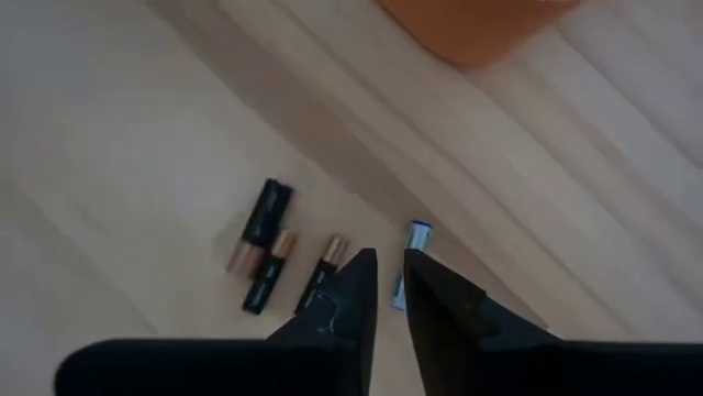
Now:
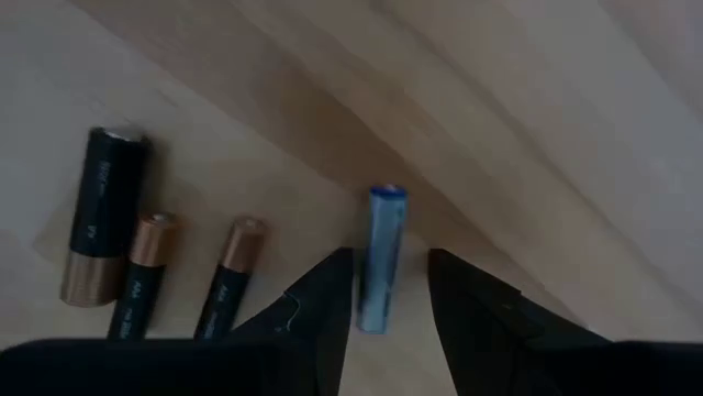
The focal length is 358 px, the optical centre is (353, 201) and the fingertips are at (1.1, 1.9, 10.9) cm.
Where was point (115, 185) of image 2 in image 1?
[276, 206]
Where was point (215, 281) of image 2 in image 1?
[317, 270]
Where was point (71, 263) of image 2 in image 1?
[240, 249]
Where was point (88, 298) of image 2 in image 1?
[244, 272]
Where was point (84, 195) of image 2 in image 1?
[258, 209]
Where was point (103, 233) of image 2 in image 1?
[263, 233]
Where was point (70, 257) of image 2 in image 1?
[240, 245]
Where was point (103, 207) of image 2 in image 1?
[267, 218]
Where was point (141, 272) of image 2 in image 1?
[275, 260]
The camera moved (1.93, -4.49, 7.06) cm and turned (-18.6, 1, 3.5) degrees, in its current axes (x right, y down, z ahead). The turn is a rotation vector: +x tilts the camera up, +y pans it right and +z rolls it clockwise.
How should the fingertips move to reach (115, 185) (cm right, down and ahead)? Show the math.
Same point in image 1: (276, 206)
Lens distortion: small
Without the rotation = (276, 206) rotated by (18.6, -1, -3.5) degrees = (262, 91)
Disparity in x = 262 − 115 = 147 px
Pixels from centre = 262 − 353 = -91 px
Depth = (focal length × move right − pixels from centre × move ahead) / disparity = (358 × 1.93 − (-91) × 7.06) / 147 = (690.94 − (-642.46)) / 147 = 1333.4 / 147 = 9.1 cm
Right of the camera = (x − centre x) × depth / focal length = (115 − 353) × 9.1 / 358 = -6.0 cm
Down from the camera = (y − centre y) × depth / focal length = (185 − 201) × 9.1 / 358 = -0.4 cm
From the fingertips = (right, down, depth) − fingertips = (-6.0, -0.4, 9.1) − (1.1, 1.9, 10.9) = (-7.1, -2.3, -1.8) cm
Between the fingers? no
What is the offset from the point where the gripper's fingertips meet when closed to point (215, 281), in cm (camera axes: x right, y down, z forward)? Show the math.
Same point in image 1: (317, 270)
Lens distortion: small
Without the rotation = (317, 270) rotated by (18.6, -1, -3.5) degrees = (312, 155)
Disparity in y = 155 − 281 = -126 px
Pixels from centre = 155 − 201 = -46 px
Depth = (focal length × move down − pixels from centre × move ahead) / disparity = (358 × (-4.49) − (-46) × 7.06) / (-126) = (-1607.42 − (-324.76)) / (-126) = -1282.66 / (-126) = 10.2 cm
Right of the camera = (x − centre x) × depth / focal length = (215 − 353) × 10.2 / 358 = -3.9 cm
Down from the camera = (y − centre y) × depth / focal length = (281 − 201) × 10.2 / 358 = 2.3 cm
From the fingertips = (right, down, depth) − fingertips = (-3.9, 2.3, 10.2) − (1.1, 1.9, 10.9) = (-5.0, 0.4, -0.7) cm
Between the fingers? no
